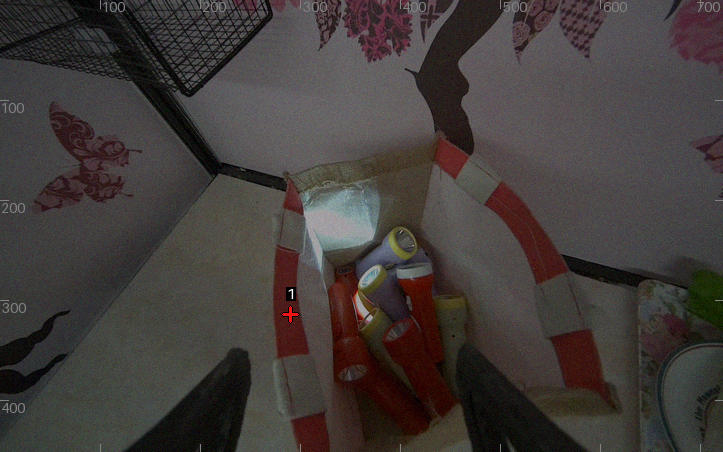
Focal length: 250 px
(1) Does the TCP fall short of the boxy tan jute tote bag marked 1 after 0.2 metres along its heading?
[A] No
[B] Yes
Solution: [A] No
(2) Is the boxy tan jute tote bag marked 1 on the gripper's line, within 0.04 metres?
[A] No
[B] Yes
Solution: [A] No
